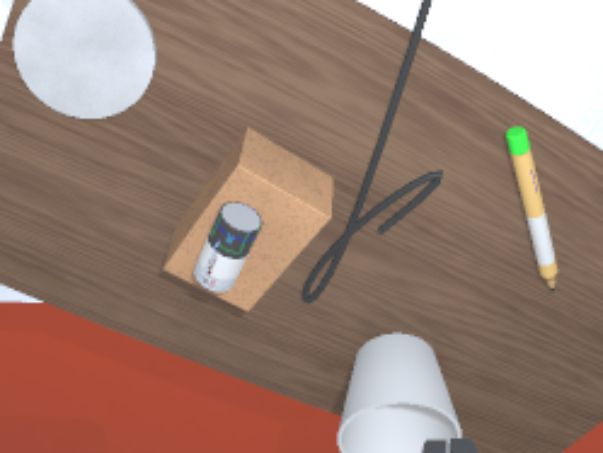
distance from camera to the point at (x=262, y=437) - 172.3 cm
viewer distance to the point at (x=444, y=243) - 49.2 cm
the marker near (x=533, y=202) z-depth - 45.1 cm
